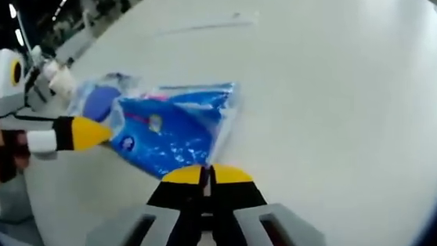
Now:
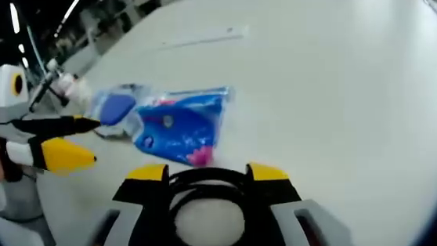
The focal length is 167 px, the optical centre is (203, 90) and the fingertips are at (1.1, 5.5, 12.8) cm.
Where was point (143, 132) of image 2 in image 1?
[123, 131]
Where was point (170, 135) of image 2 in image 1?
[155, 138]
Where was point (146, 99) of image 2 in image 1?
[133, 92]
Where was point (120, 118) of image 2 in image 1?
[105, 114]
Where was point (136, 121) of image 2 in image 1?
[117, 115]
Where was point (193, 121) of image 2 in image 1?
[185, 125]
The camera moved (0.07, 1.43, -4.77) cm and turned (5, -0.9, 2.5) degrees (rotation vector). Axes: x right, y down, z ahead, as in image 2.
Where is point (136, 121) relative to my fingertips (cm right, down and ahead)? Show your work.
Match in image 1: (117, 115)
Lens distortion: significant, but it mostly cancels in the depth
With the camera's turn undone = (117, 115) rotated by (-5, 0.9, -2.5) degrees = (120, 134)
Disparity in x = 120 - 136 = -16 px
Pixels from centre = 120 - 203 = -83 px
Depth = (focal length * move right - pixels from centre * move ahead) / disparity = (167 * 0.07 - (-83) * (-4.77)) / (-16) = (11.69 - 395.91) / (-16) = -384.22 / (-16) = 24.0 cm
Right of the camera ≈ -10.3 cm
Down from the camera ≈ 4.8 cm
From the fingertips = (right, down, depth) - fingertips = (-10.3, 4.8, 24.0) - (1.1, 5.5, 12.8) = (-11.4, -0.7, 11.2) cm
Between the fingers? no
